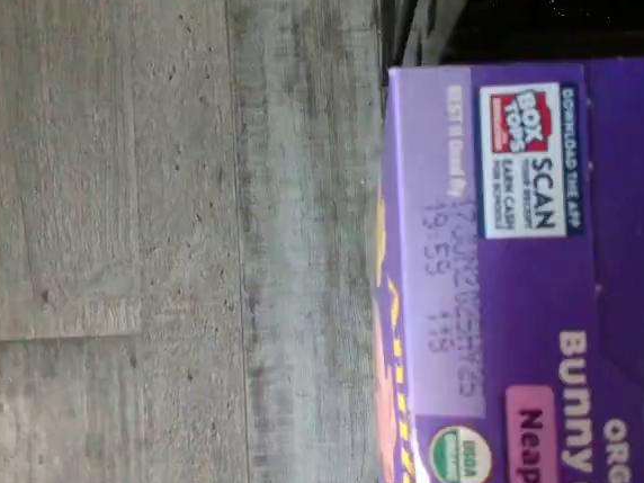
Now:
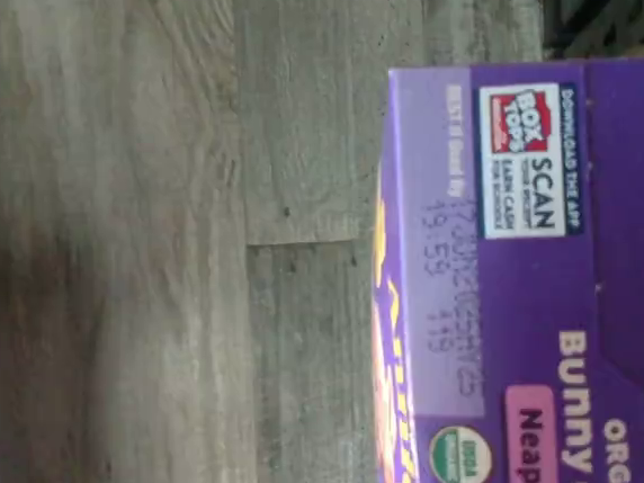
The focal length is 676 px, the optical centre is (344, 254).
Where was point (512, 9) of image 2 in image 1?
[342, 34]
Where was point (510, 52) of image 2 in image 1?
[340, 88]
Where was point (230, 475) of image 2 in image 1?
out of view
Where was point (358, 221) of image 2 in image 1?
[140, 309]
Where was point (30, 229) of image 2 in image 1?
out of view
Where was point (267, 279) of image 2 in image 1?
[17, 385]
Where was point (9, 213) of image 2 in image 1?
out of view
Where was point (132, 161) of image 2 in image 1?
out of view
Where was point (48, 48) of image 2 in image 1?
out of view
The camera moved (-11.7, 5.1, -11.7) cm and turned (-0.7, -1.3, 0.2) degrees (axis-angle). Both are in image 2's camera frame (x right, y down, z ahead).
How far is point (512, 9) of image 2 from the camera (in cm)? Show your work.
In image 1: (342, 34)
Lens distortion: small
With the camera's turn undone = (342, 34) rotated by (0.7, 1.3, -0.2) degrees = (357, 25)
Disparity in x = 357 - 512 = -155 px
Pixels from centre = 357 - 344 = 13 px
Depth = (focal length * move right - pixels from centre * move ahead) / disparity = (676 * (-11.7) - 13 * (-11.7)) / (-155) = (-7909.2 - (-152.1)) / (-155) = -7757.1 / (-155) = 50.0 cm
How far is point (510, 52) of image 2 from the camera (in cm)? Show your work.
In image 1: (340, 88)
Lens distortion: small
With the camera's turn undone = (340, 88) rotated by (0.7, 1.3, -0.2) degrees = (355, 79)
Disparity in x = 355 - 510 = -155 px
Pixels from centre = 355 - 344 = 11 px
Depth = (focal length * move right - pixels from centre * move ahead) / disparity = (676 * (-11.7) - 11 * (-11.7)) / (-155) = (-7909.2 - (-128.7)) / (-155) = -7780.5 / (-155) = 50.2 cm
